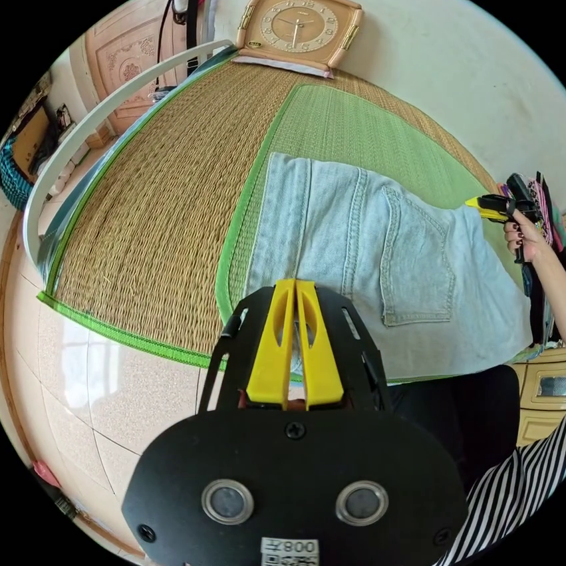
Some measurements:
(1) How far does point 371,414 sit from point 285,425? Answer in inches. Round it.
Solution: about 1 in
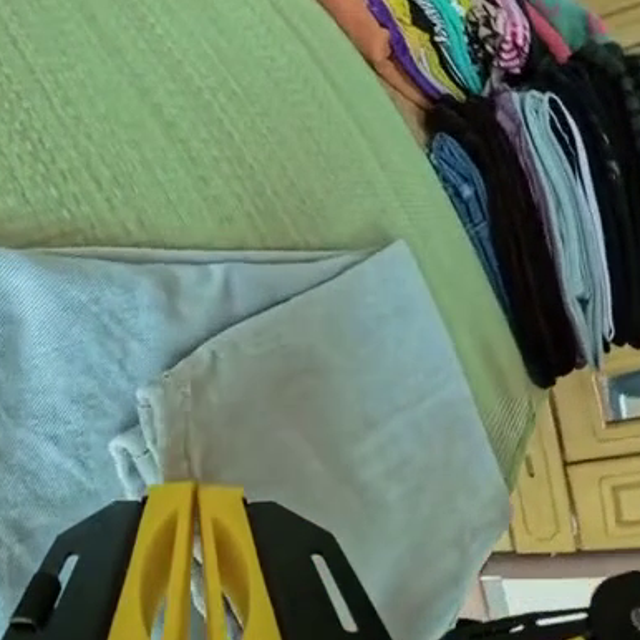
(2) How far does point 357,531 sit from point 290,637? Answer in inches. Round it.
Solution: about 6 in
